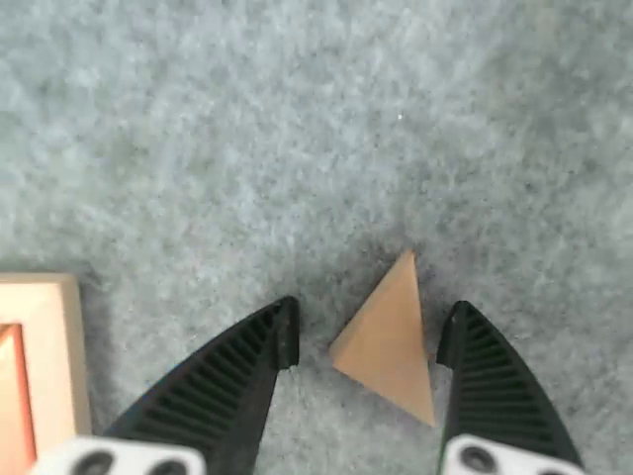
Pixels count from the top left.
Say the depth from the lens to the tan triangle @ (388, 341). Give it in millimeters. 115 mm.
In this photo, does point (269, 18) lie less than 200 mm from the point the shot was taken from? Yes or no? Yes.
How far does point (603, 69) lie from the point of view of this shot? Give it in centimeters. 10.9 cm.
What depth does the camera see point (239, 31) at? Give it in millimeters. 100 mm.
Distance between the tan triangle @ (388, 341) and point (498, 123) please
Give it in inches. 2.4 in.
